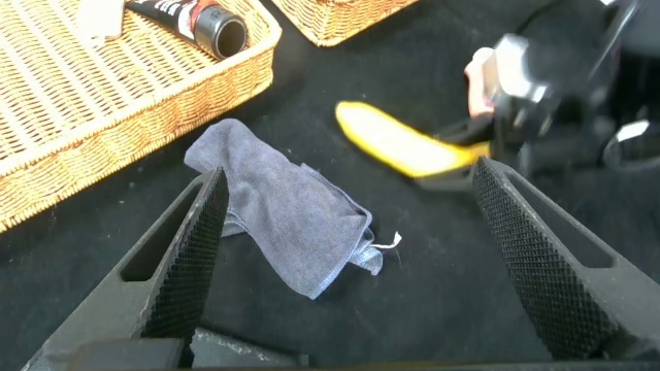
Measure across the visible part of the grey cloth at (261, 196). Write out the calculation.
True size ≈ 15.9 cm
Edge pixels: (193, 144), (346, 262)
Size in the image = √((346 − 193)² + (262 − 144)²) = 193 px
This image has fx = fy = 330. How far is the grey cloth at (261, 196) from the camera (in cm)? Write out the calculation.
Depth = focal length × true size ÷ size in the image = 330 × 15.9 ÷ 193 = 27.2 cm
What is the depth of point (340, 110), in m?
0.355
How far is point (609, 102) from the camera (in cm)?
22.6
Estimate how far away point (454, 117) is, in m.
0.415
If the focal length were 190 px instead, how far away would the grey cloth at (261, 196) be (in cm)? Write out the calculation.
Depth = focal length × true size ÷ size in the image = 190 × 15.9 ÷ 193 = 15.7 cm
